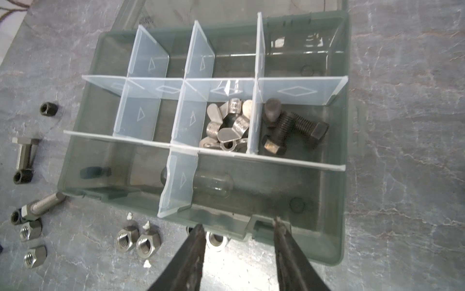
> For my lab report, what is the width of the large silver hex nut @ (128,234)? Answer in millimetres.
26 millimetres.
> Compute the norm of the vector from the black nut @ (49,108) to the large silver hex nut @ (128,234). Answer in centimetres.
25.7 centimetres.
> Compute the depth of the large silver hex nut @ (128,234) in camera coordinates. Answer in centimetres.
19.9 centimetres.
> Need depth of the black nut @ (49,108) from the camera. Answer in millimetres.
278 millimetres.
